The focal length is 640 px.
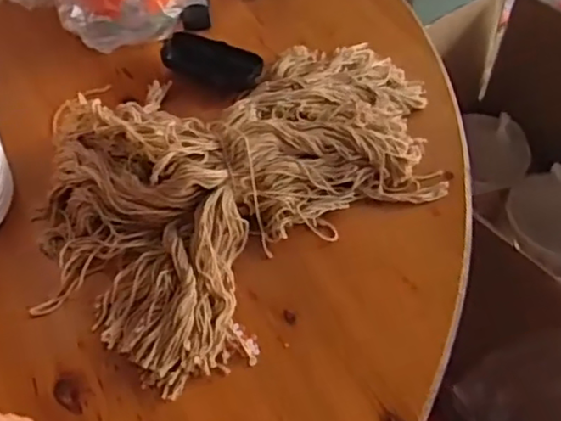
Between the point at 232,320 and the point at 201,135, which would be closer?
the point at 232,320

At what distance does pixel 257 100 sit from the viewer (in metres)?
0.61

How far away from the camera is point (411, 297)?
547 mm

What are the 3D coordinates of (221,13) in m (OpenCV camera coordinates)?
(-0.073, -0.242, 0.784)

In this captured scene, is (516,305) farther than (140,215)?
Yes

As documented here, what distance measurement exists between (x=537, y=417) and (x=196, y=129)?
46.2 centimetres

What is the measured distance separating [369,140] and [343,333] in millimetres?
185

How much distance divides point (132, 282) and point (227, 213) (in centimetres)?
9.9

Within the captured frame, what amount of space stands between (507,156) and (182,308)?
684 mm

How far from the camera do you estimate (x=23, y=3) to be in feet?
2.46

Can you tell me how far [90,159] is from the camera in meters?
0.57

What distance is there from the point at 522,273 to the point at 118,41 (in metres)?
0.52

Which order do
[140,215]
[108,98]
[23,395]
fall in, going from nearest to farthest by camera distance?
[23,395]
[140,215]
[108,98]

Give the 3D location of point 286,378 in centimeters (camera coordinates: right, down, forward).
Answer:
(0.5, 13.2, 50.1)

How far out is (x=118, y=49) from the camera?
0.74 metres

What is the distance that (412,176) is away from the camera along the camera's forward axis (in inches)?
24.49

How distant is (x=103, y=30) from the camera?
714 mm

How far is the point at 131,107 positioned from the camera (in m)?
0.61

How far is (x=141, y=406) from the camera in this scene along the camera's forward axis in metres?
0.48

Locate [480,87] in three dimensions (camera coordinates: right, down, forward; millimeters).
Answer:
(359, -222, 1142)

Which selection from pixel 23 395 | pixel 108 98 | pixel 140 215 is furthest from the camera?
pixel 108 98

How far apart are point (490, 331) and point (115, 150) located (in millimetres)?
436

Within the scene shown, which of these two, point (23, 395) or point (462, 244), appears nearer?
point (23, 395)
